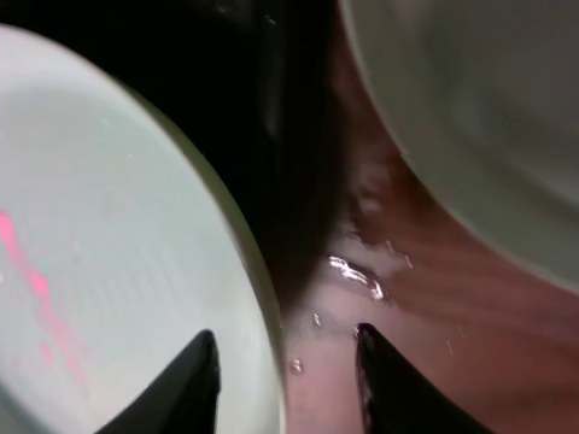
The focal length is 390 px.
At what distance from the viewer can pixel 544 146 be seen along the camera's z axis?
0.105m

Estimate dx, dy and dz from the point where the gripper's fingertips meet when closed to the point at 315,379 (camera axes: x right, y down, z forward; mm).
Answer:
(14, 32, 65)

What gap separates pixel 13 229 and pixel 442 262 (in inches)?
6.19

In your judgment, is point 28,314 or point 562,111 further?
point 28,314

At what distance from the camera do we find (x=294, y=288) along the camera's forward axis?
0.143 metres

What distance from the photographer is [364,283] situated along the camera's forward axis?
0.136 meters

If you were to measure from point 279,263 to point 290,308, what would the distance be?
2.0 cm

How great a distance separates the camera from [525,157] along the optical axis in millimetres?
107

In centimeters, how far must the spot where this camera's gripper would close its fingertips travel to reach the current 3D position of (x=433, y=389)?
4.1

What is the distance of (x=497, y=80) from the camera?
0.101 m

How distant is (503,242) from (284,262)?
0.070 m

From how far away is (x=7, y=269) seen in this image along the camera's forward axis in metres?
0.156

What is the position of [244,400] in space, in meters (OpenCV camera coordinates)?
(-0.017, 0.067, 0.143)

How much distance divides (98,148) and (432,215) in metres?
0.107

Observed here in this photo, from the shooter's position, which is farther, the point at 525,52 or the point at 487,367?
the point at 487,367

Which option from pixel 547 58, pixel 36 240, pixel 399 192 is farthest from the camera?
pixel 36 240

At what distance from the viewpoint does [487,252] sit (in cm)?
12.1

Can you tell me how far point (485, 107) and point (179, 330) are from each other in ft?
0.401

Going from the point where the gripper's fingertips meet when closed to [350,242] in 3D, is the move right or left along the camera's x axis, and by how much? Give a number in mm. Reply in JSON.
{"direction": "right", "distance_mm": 23}

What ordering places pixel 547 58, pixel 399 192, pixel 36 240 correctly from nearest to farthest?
1. pixel 547 58
2. pixel 399 192
3. pixel 36 240

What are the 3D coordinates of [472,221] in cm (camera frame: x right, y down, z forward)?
(5.4, 0.1, 11.8)

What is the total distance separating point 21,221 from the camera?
0.145 metres

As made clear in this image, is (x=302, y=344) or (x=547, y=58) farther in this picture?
(x=302, y=344)

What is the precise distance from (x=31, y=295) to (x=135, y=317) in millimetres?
51

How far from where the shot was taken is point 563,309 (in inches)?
4.87

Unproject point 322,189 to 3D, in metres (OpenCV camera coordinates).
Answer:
(0.010, -0.009, 0.125)

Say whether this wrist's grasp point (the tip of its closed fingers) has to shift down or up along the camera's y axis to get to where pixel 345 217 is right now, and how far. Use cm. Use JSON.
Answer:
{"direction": "up", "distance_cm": 3.4}
